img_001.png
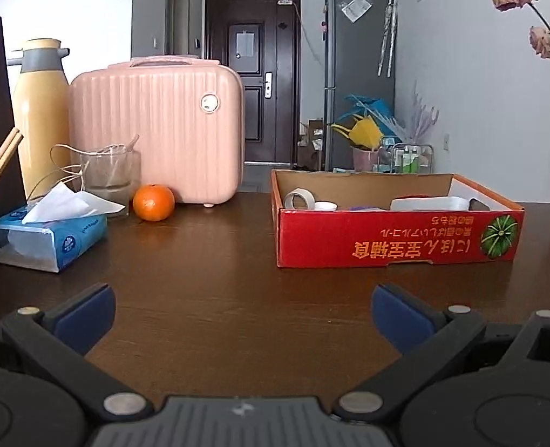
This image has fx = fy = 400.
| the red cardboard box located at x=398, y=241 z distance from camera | 456 mm |
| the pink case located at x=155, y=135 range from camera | 624 mm |
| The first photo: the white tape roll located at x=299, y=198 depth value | 645 mm |
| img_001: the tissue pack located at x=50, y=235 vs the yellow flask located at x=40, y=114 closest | the tissue pack |
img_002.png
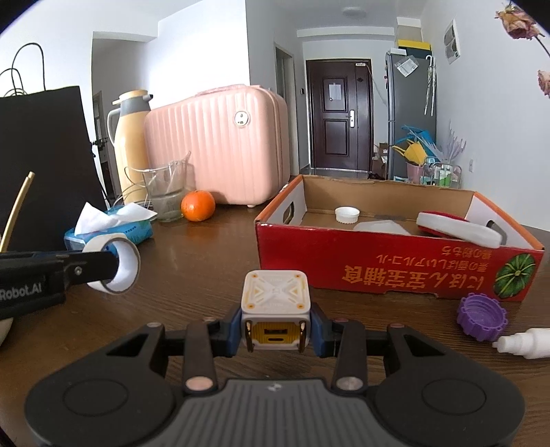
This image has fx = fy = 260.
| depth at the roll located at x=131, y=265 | 172 mm |
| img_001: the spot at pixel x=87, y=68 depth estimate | 2597 mm |
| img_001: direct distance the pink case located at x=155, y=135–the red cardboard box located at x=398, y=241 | 410 mm |
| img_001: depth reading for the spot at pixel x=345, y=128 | 2904 mm |
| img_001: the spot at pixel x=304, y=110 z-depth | 4754 mm |
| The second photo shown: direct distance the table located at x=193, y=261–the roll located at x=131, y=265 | 158 mm |
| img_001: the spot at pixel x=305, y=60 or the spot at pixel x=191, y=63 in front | the spot at pixel x=191, y=63 |
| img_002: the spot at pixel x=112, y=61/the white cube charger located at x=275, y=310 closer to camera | the white cube charger located at x=275, y=310 |
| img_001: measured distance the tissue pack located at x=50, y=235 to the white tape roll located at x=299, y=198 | 383 mm |
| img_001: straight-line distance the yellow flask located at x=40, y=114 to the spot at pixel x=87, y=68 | 2389 mm |
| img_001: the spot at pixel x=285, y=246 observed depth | 453 mm |
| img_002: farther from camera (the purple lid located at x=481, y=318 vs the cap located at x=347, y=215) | the cap |
